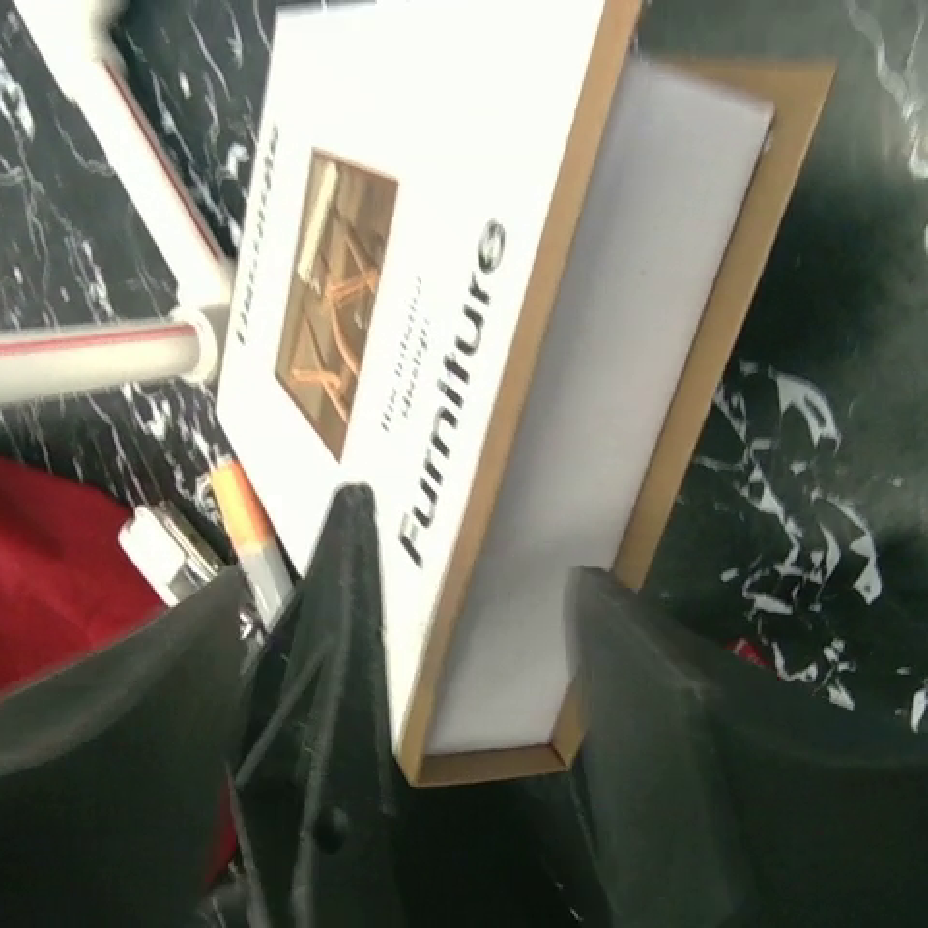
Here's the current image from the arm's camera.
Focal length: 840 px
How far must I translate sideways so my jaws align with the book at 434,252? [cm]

0.5 centimeters right

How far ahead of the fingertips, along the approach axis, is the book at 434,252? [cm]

Roughly 7.2 centimeters

